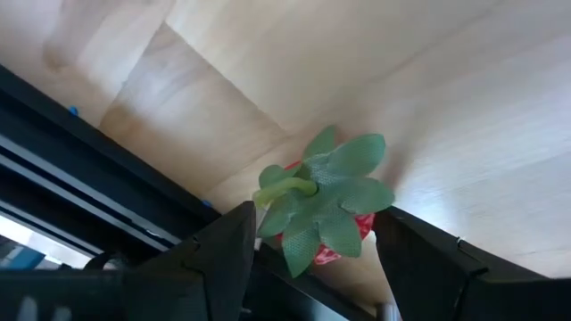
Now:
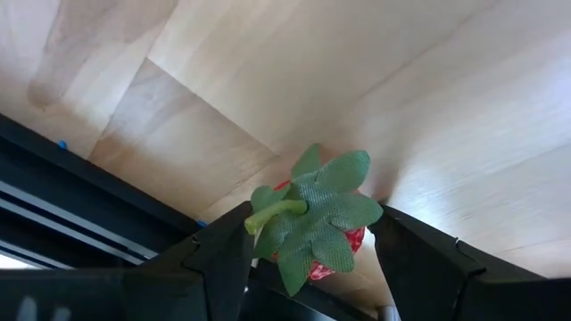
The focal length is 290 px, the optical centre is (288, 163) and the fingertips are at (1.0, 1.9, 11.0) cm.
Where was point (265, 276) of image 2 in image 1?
[267, 261]
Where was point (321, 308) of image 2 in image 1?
[322, 299]
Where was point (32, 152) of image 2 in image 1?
[43, 117]
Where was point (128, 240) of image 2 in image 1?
[133, 212]
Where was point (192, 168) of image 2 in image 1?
[201, 143]
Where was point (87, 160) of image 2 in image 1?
[98, 129]
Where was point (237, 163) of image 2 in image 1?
[248, 141]
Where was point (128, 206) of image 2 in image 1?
[136, 180]
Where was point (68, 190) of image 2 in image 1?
[77, 158]
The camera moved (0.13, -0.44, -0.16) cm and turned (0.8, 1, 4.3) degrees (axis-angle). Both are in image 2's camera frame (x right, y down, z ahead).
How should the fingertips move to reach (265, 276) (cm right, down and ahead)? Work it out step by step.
In image 1: (267, 261)
Lens distortion: small
With the camera's turn undone = (267, 261) rotated by (-0.8, -1, -4.3) degrees = (269, 267)
Parallax in y = 267 - 276 = -9 px, too small to triangulate
Depth by eye ≈ 12.2 cm
Right of the camera = (x - centre x) · depth / focal length = (265 - 288) · 12.2 / 290 = -1.0 cm
Down from the camera = (y - centre y) · depth / focal length = (276 - 163) · 12.2 / 290 = 4.8 cm
Offset = (right, down, depth) - fingertips = (-1.0, 4.8, 12.2) - (1.0, 1.9, 11.0) = (-2.0, 2.9, 1.2) cm
Between the fingers? no
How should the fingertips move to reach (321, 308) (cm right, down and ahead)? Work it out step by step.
In image 1: (322, 299)
Lens distortion: small
With the camera's turn undone = (322, 299) rotated by (-0.8, -1, -4.3) degrees = (327, 301)
Parallax in y = 301 - 308 = -7 px, too small to triangulate
Depth by eye ≈ 13.8 cm
Right of the camera = (x - centre x) · depth / focal length = (321 - 288) · 13.8 / 290 = 1.6 cm
Down from the camera = (y - centre y) · depth / focal length = (308 - 163) · 13.8 / 290 = 6.9 cm
Offset = (right, down, depth) - fingertips = (1.6, 6.9, 13.8) - (1.0, 1.9, 11.0) = (0.6, 5.0, 2.8) cm
Between the fingers? no
